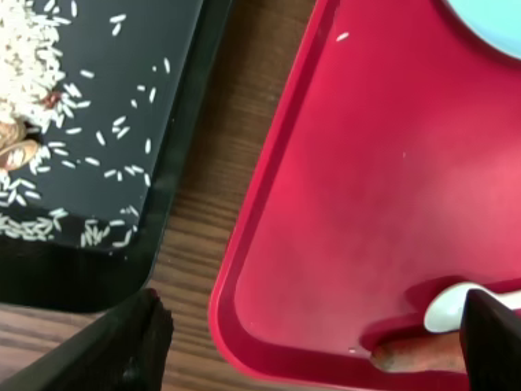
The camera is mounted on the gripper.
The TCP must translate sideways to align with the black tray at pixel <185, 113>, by 58 mm left.
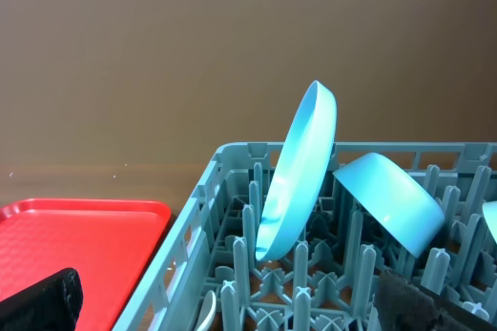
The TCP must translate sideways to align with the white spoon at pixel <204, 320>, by 22 mm left.
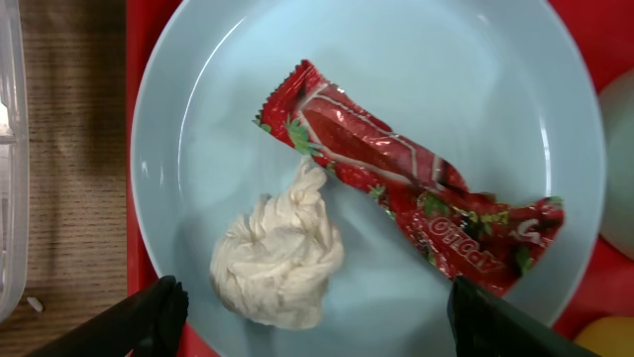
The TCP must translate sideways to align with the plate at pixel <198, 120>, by 44 mm left.
